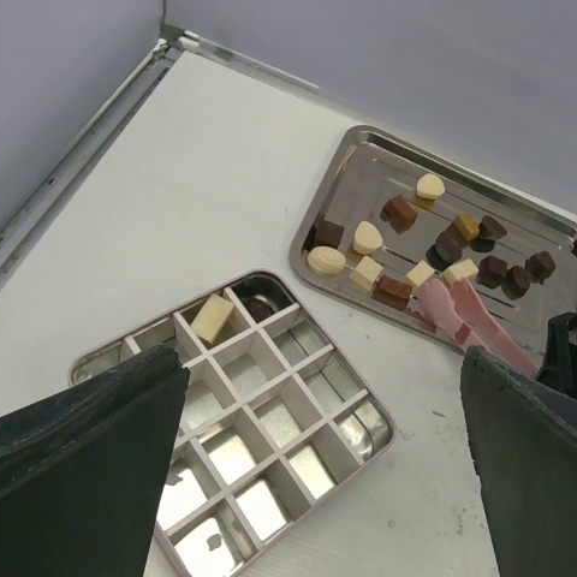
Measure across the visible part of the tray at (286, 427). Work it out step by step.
Real span ~ 18.5 cm
Opposite edges: (179, 307), (297, 520)
Apparent span = sqrt((297 - 179)**2 + (520 - 307)**2) = 244 px
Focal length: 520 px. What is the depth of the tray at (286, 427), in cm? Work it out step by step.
Distance = focal length * real span / apparent span = 520 * 18.5 / 244 = 39.4 cm
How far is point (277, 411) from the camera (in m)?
0.419
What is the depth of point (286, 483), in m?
0.371
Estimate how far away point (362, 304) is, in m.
0.515
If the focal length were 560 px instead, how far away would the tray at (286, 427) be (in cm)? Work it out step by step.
Distance = focal length * real span / apparent span = 560 * 18.5 / 244 = 42.5 cm
